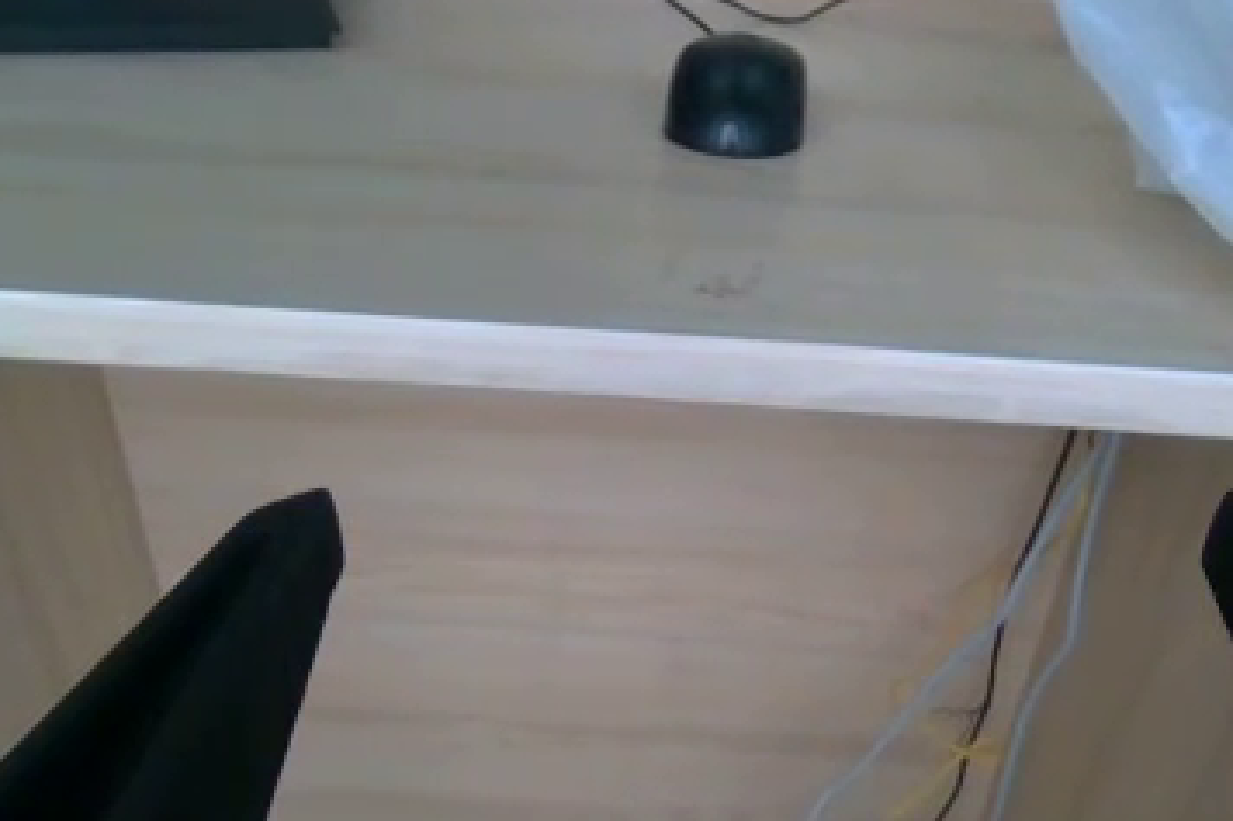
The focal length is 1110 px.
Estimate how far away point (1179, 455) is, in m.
0.71
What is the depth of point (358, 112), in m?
0.38
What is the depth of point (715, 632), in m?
0.92
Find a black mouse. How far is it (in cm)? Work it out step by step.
Location: (742, 71)
Edges: (668, 89), (803, 100)
Size in the image = sqrt((803 - 668)^2 + (100 - 89)^2) = 135 px
Actual size ≈ 4.7 cm
Distance from the camera = focal length * actual size / size in the image = 1110 * 4.7 / 135 = 38.6 cm
